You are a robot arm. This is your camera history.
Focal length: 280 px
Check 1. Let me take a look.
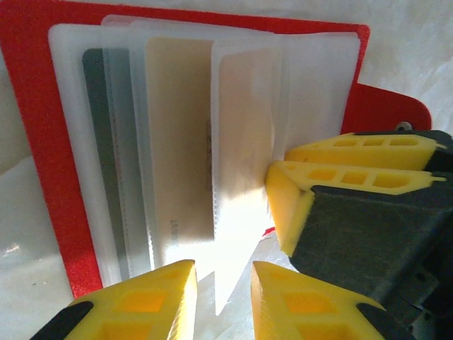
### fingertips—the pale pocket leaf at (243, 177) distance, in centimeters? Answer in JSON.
{"answer_cm": 4.3}

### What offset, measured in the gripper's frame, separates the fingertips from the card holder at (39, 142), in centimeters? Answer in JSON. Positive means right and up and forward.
{"right_cm": -5.2, "up_cm": 4.6, "forward_cm": 0.4}

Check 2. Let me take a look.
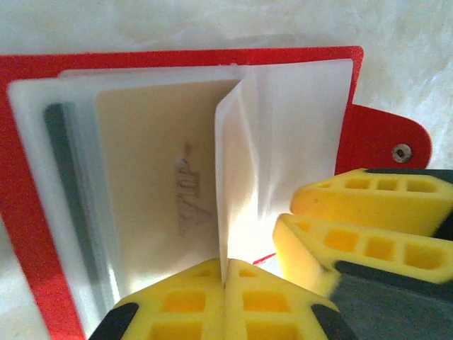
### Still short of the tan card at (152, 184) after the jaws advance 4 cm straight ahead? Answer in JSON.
{"answer": false}

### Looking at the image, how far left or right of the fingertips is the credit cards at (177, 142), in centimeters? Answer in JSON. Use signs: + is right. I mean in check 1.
{"right_cm": -1.6}

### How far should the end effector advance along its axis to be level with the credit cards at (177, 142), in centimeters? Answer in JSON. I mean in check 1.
{"answer_cm": 2.2}

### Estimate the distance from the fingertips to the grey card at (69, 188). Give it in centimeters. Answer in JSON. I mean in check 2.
{"answer_cm": 5.6}

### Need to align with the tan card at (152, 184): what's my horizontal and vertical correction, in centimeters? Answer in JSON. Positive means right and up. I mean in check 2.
{"right_cm": -2.6, "up_cm": 2.4}

